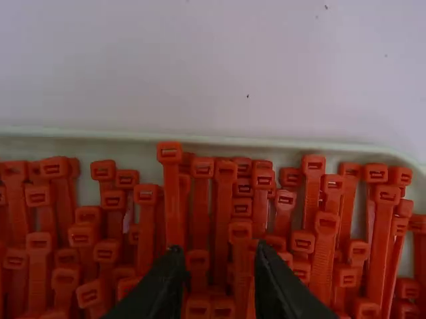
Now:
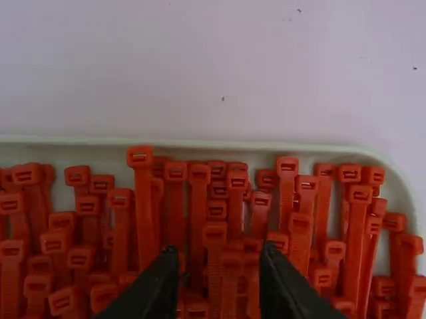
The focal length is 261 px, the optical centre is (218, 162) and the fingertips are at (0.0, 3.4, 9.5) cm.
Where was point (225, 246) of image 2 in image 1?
[251, 244]
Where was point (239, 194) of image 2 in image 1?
[264, 192]
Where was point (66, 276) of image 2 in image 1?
[92, 270]
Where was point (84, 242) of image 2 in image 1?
[109, 236]
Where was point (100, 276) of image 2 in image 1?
[125, 270]
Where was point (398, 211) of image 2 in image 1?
[423, 212]
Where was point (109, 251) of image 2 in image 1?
[134, 246]
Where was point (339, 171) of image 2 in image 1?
[366, 170]
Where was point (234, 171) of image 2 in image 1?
[260, 168]
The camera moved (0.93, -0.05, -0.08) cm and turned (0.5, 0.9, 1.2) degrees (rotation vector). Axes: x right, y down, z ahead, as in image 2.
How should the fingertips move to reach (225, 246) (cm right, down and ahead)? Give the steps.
Match in image 1: (251, 244)
Lens distortion: small
With the camera's turn undone = (251, 244) rotated by (-0.5, -0.9, -1.2) degrees = (249, 246)
Shift in x = 249 − 225 = 24 px
Pixels from centre = 249 − 218 = 31 px
Depth = (focal length × move right − pixels from centre × move ahead) / shift = (261 × 0.93 − 31 × (-0.08)) / 24 = (242.73 − (-2.48)) / 24 = 245.21 / 24 = 10.2 cm
Right of the camera = (x − centre x) × depth / focal length = (225 − 218) × 10.2 / 261 = 0.3 cm
Down from the camera = (y − centre y) × depth / focal length = (246 − 162) × 10.2 / 261 = 3.3 cm
Offset = (right, down, depth) − fingertips = (0.3, 3.3, 10.2) − (0.0, 3.4, 9.5) = (0.3, -0.1, 0.7) cm
Between the fingers? maybe
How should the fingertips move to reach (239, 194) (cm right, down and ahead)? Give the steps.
Match in image 1: (264, 192)
Lens distortion: small
With the camera's turn undone = (264, 192) rotated by (-0.5, -0.9, -1.2) degrees = (260, 193)
Shift in x = 260 − 239 = 21 px
Pixels from centre = 260 − 218 = 42 px
Depth = (focal length × move right − pixels from centre × move ahead) / shift = (261 × 0.93 − 42 × (-0.08)) / 21 = (242.73 − (-3.36)) / 21 = 246.09 / 21 = 11.7 cm
Right of the camera = (x − centre x) × depth / focal length = (239 − 218) × 11.7 / 261 = 0.9 cm
Down from the camera = (y − centre y) × depth / focal length = (194 − 162) × 11.7 / 261 = 1.4 cm
Offset = (right, down, depth) − fingertips = (0.9, 1.4, 11.7) − (0.0, 3.4, 9.5) = (0.9, -2.0, 2.2) cm
Between the fingers? no
